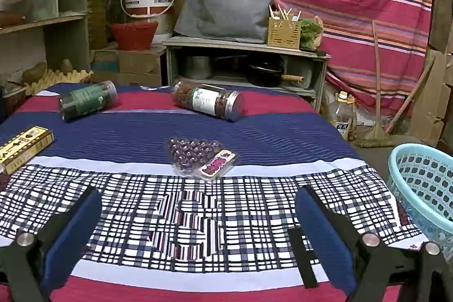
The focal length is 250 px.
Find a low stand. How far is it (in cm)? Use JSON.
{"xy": [245, 60], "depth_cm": 121.6}
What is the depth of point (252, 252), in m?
0.21
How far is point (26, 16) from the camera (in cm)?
70.5
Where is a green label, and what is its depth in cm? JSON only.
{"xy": [88, 99], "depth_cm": 48.7}
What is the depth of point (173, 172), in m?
0.34
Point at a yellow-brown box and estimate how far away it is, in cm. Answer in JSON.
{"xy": [21, 149], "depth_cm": 33.2}
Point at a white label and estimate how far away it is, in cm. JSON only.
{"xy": [208, 101], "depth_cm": 48.6}
